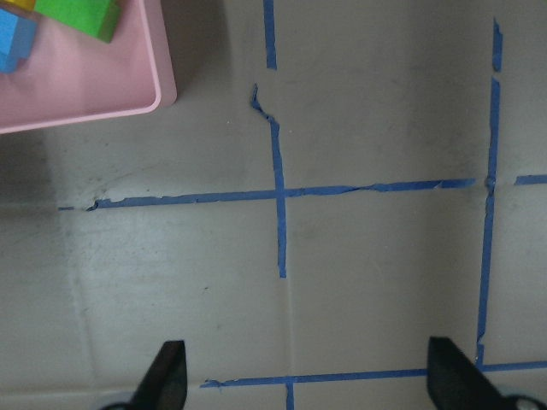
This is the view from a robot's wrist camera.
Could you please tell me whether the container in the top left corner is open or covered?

The container is open at the top.

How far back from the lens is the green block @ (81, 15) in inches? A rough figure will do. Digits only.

15

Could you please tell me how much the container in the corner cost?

I'm sorry, but the photo can't show how much the container cost.

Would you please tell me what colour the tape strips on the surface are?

The tape strips are blue.

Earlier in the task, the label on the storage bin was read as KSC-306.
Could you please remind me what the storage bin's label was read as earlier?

The storage bin's label was read as KSC-306.

